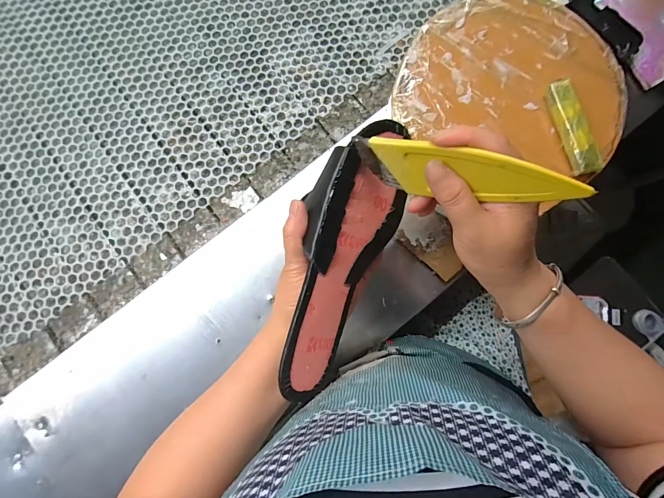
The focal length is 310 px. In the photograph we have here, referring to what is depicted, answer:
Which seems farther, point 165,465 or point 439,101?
point 439,101

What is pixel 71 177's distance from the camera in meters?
0.46

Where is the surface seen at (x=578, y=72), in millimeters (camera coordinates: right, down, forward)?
(272, -194, 333)

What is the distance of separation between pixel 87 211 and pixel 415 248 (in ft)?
1.48

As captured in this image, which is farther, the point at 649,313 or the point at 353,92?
the point at 649,313

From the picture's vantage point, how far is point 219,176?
44.6 cm

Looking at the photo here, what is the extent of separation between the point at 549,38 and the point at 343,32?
0.27 meters

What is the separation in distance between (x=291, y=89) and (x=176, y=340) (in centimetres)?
37.5

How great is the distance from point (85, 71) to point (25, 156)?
0.493ft

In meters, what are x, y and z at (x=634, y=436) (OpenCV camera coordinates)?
(0.242, 0.150, 0.243)

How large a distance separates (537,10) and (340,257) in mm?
365

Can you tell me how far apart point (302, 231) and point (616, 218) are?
1.48 meters

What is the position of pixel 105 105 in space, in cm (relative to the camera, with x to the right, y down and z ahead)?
(-33.0, -20.9, 46.9)

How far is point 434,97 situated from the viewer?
34.6cm

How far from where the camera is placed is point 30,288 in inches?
17.05

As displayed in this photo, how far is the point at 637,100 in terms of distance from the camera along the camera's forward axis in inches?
16.54

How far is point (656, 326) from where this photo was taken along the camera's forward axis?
0.77 m

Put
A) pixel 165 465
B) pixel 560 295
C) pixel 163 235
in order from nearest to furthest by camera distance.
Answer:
pixel 560 295, pixel 165 465, pixel 163 235

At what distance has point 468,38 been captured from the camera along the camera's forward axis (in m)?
0.34

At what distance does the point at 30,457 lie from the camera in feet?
1.28

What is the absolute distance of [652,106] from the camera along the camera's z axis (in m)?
0.42

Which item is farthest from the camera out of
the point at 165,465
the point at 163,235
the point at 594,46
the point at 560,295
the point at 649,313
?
the point at 649,313
